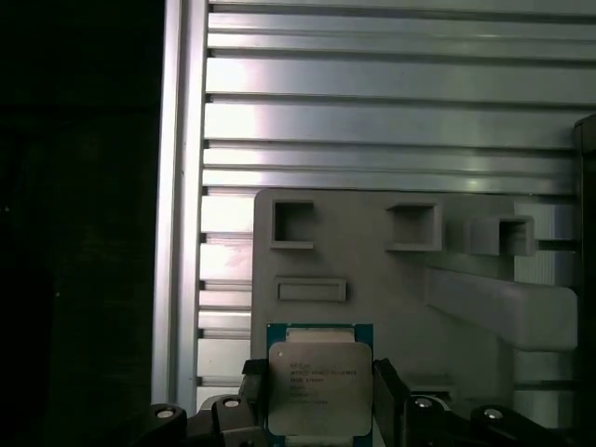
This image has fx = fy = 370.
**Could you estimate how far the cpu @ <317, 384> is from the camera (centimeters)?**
14.9 centimeters

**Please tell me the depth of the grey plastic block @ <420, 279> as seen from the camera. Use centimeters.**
30.5 centimeters

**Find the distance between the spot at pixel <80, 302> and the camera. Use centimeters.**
112.0 centimeters

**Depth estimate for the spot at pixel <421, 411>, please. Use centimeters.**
10.7 centimeters

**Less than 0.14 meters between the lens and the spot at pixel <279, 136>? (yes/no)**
No

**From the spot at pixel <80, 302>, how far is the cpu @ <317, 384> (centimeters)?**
119.1 centimeters

